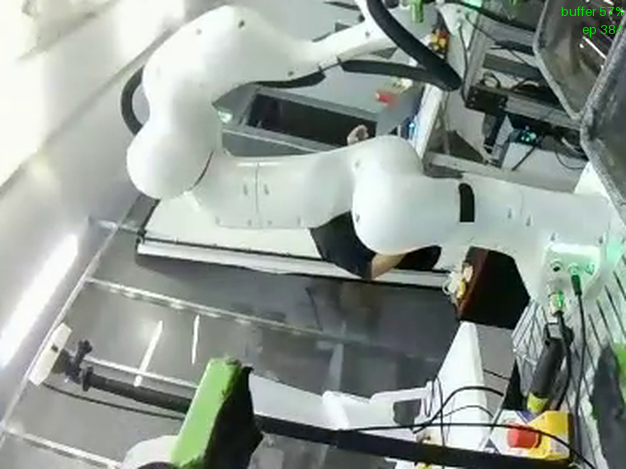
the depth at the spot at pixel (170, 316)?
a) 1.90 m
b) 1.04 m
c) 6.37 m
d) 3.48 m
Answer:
d)
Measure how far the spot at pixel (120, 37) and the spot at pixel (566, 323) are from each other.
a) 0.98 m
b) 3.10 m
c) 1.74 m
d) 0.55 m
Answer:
b)
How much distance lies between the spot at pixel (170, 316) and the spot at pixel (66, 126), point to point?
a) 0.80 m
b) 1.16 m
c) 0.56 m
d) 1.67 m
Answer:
b)
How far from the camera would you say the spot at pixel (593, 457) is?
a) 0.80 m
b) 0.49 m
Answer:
a)
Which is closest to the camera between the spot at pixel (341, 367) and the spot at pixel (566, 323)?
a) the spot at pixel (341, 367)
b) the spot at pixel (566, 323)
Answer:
b)
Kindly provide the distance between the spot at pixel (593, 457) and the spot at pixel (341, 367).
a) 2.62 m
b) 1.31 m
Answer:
a)
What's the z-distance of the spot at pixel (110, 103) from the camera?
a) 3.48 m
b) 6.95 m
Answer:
a)
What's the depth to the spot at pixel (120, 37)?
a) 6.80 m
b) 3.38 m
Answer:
b)
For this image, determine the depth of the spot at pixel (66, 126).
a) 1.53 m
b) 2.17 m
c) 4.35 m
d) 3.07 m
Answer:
d)
